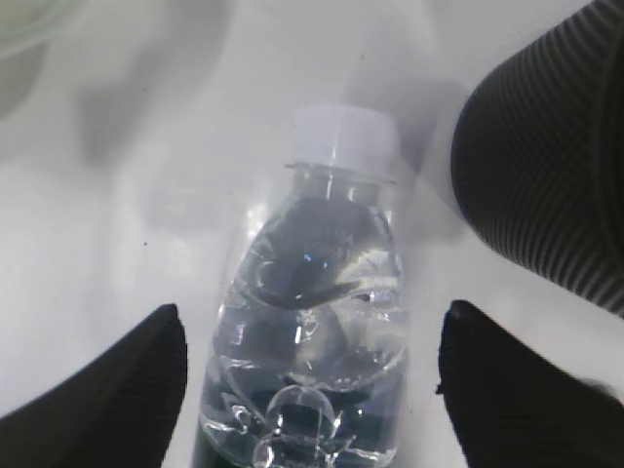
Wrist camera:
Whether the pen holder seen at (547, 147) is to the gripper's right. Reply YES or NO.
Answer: YES
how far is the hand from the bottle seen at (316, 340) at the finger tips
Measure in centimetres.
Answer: That's about 0.7 cm.
